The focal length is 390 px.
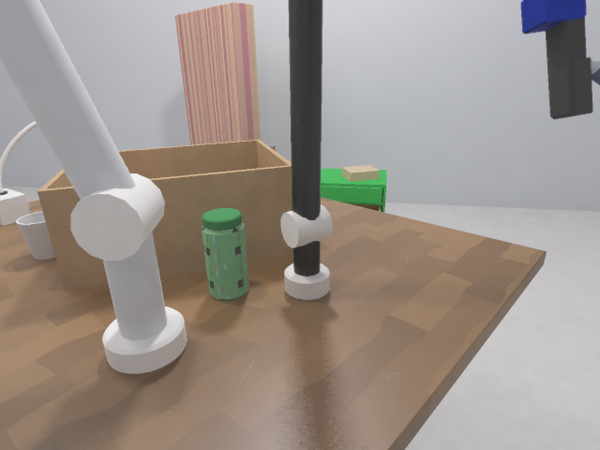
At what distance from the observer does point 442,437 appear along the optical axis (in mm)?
1148

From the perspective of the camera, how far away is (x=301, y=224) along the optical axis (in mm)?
545

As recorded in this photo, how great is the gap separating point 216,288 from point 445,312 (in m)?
0.330

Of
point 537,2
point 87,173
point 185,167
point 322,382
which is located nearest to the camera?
point 537,2

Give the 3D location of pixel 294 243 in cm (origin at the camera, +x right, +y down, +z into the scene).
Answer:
(-0.8, 2.6, 55.7)

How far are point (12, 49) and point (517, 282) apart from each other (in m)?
0.706

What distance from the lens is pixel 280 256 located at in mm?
721

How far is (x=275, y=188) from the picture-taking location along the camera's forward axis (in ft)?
2.203

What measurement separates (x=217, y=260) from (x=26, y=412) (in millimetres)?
276

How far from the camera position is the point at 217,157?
90.9cm

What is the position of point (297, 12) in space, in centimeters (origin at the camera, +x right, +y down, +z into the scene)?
(-0.3, -24.7, 45.4)

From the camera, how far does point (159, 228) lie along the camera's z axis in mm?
634

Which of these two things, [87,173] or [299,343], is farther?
[299,343]

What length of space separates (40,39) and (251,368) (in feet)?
1.296

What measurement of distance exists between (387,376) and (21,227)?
686mm

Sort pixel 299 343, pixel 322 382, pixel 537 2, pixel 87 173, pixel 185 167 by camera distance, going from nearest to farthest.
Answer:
pixel 537 2, pixel 87 173, pixel 322 382, pixel 299 343, pixel 185 167

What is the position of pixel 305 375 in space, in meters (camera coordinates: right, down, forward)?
(0.005, 0.171, 0.445)

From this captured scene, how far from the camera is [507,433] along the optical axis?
116.1 centimetres

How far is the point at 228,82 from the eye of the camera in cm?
226.3

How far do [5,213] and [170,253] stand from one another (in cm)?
54.7

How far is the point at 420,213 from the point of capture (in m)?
2.870

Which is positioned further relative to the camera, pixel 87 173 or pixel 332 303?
pixel 332 303
